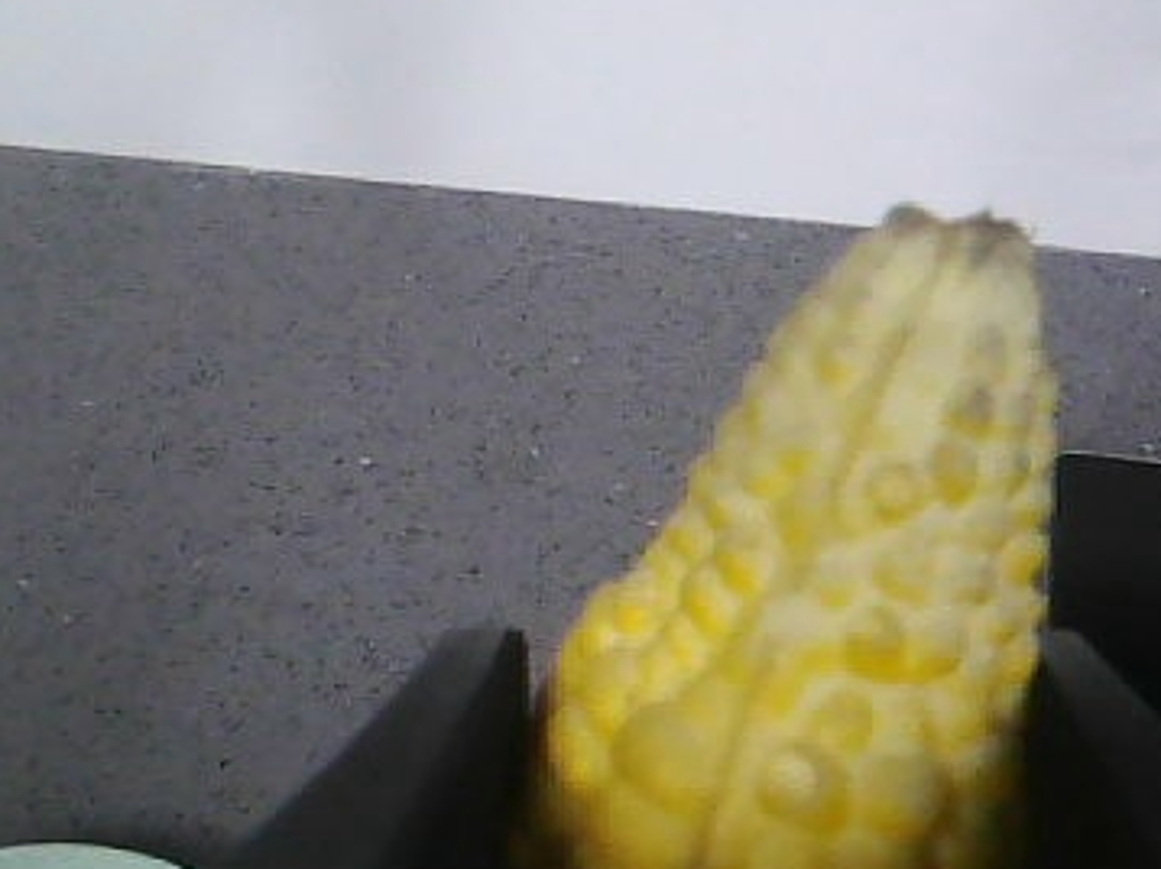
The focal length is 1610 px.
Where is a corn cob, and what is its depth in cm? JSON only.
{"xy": [763, 851], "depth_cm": 9.6}
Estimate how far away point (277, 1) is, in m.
0.609
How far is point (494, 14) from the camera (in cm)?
59.7
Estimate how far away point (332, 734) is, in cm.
50.2
